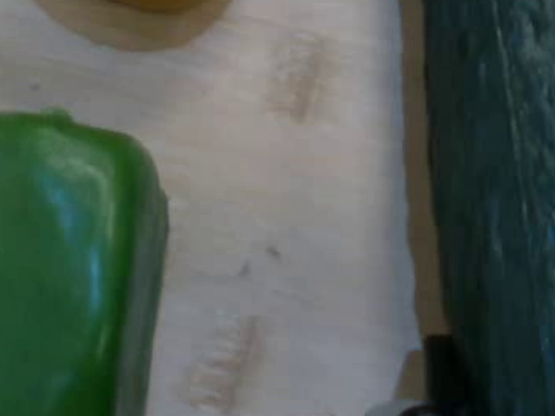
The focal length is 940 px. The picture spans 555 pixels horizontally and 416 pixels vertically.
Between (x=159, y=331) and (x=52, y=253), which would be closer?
(x=52, y=253)

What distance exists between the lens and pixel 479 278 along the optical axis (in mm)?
157

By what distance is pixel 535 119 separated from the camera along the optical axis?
16.0 cm

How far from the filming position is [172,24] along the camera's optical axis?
23.7 centimetres

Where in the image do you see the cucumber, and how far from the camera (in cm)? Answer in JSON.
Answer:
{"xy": [529, 195], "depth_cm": 15.6}

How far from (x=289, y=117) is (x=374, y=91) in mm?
22

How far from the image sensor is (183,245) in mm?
220

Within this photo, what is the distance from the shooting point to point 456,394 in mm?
144

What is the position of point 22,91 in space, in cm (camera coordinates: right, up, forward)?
(-6.0, 2.8, 23.4)

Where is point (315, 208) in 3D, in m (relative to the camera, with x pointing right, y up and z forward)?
(0.009, 0.000, 0.221)

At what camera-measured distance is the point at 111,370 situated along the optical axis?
16.1 cm

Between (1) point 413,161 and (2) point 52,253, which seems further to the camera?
(1) point 413,161

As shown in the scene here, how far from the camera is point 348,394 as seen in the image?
0.680ft

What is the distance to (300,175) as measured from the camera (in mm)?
223

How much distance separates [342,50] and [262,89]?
2.2cm

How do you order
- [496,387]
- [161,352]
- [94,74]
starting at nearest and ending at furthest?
[496,387]
[161,352]
[94,74]

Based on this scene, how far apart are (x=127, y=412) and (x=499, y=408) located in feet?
0.225

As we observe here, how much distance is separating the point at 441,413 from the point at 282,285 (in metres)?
0.086
